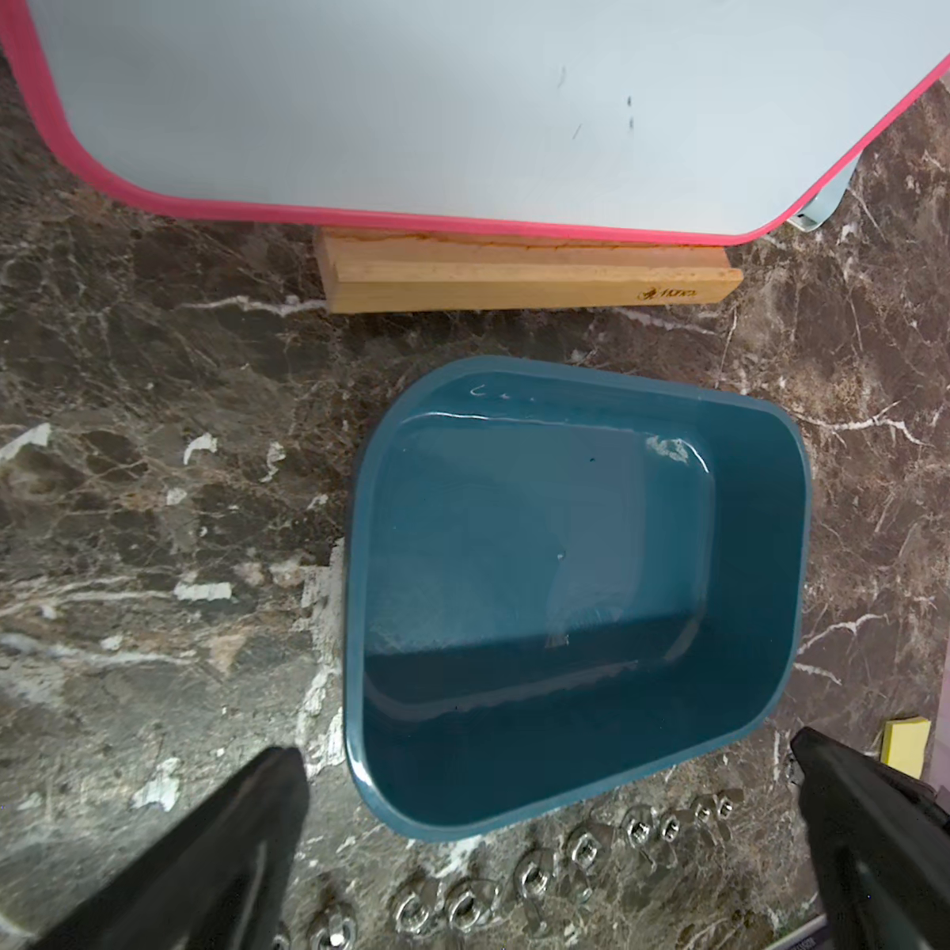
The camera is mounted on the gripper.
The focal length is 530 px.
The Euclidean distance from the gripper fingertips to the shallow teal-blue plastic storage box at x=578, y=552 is 19.7cm.
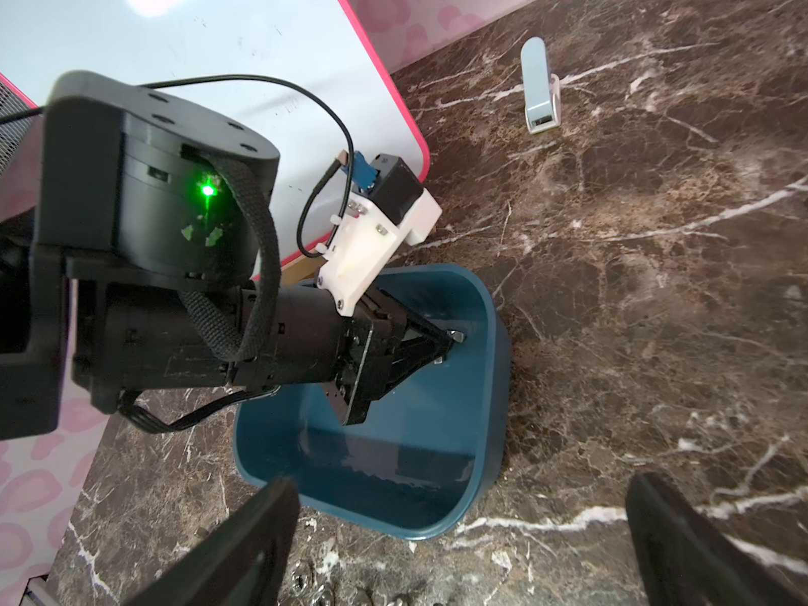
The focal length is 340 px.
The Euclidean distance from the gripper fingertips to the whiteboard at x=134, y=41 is 37.4cm.
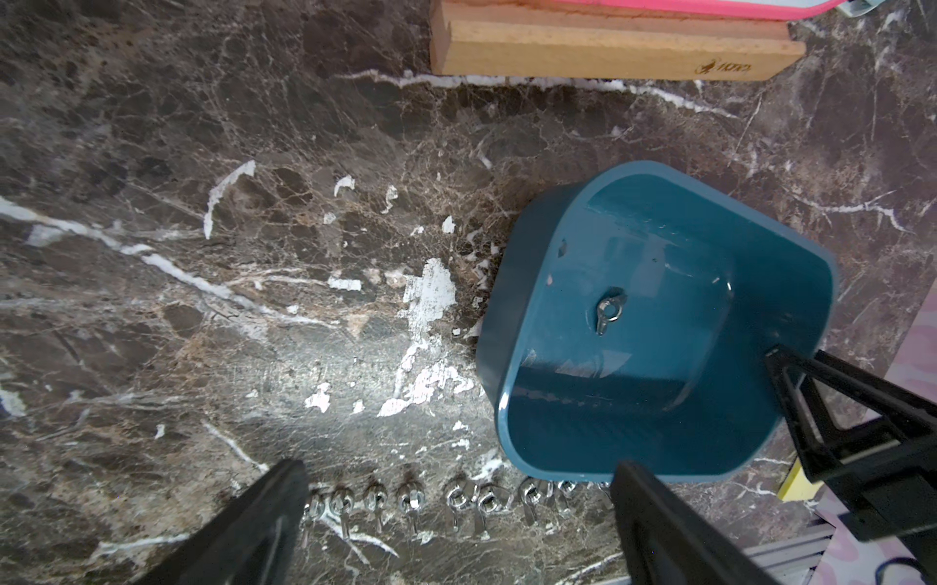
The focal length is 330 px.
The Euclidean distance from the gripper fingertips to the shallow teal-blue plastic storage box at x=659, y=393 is 26.5cm.
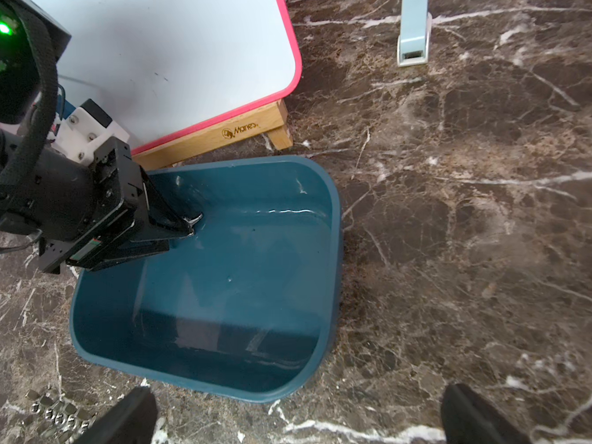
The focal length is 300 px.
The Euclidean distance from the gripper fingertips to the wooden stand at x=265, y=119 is 23.3cm.
